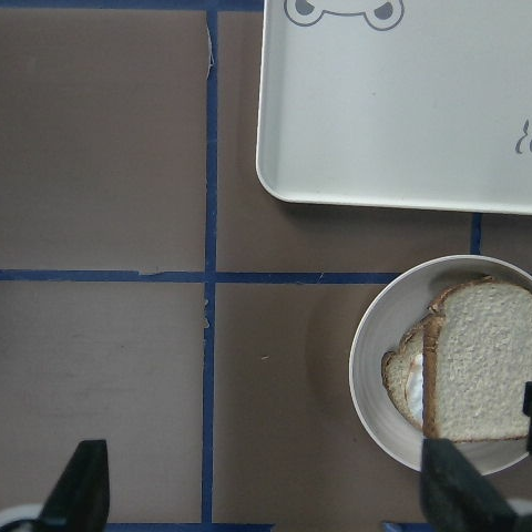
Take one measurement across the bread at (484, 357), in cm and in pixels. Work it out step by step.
Actual span: about 13.6 cm
Opposite edges: (484, 278), (484, 439)
Span in the image = 439 - 278 = 161 px
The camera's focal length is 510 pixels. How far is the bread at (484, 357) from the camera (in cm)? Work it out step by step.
Depth = focal length * actual span / span in the image = 510 * 13.6 / 161 = 43.1 cm
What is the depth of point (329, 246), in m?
0.463
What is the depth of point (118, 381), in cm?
46.9
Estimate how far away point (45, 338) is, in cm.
46.5
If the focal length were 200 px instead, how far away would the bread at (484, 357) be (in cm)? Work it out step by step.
Depth = focal length * actual span / span in the image = 200 * 13.6 / 161 = 16.9 cm
